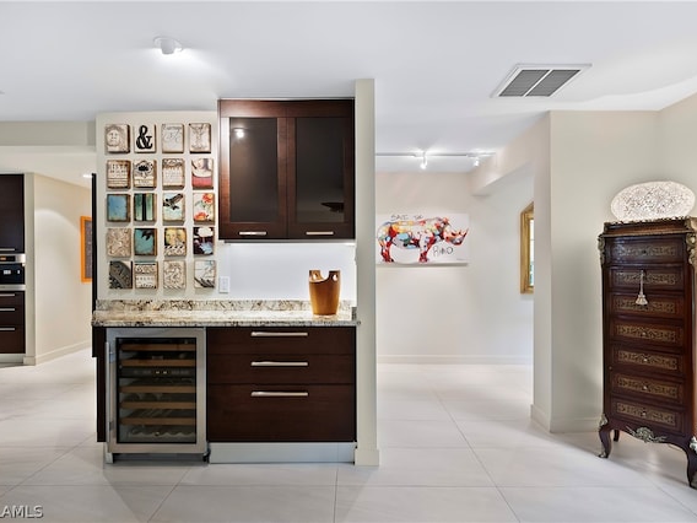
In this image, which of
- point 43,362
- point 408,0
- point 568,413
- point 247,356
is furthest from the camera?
point 43,362

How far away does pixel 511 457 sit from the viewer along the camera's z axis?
3.17 metres

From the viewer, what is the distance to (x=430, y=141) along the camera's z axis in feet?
15.1

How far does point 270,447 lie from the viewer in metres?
3.06

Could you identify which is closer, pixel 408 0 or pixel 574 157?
pixel 408 0

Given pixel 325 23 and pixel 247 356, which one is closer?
pixel 325 23

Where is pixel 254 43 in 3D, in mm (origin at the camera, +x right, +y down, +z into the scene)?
(-500, -1161, 2545)

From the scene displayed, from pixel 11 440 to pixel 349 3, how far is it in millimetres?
3711

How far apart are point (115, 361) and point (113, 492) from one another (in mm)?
776

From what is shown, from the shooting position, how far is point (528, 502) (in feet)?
8.39

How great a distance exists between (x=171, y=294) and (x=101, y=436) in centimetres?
105

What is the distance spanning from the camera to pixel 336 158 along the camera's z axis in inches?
130

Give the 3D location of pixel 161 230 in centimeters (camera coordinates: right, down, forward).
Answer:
(-140, -23, 358)

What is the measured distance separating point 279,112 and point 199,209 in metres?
0.92

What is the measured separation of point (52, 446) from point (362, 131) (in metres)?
3.07

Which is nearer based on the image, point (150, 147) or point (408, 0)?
point (408, 0)

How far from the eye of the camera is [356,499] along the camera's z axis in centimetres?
260

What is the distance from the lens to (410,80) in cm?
307

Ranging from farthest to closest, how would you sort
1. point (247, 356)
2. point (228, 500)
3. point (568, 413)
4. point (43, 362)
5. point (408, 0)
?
point (43, 362), point (568, 413), point (247, 356), point (228, 500), point (408, 0)

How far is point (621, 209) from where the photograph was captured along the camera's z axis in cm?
336

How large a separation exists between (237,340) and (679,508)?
2.63 metres

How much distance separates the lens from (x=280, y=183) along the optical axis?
10.9ft

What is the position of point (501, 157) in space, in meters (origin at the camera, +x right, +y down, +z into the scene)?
(1.58, -1.07, 4.93)
